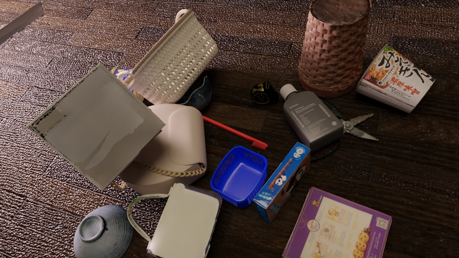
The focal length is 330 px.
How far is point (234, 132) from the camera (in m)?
0.79
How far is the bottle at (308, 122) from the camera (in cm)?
74.6
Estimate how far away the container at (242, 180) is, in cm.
69.3
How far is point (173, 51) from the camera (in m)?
0.76
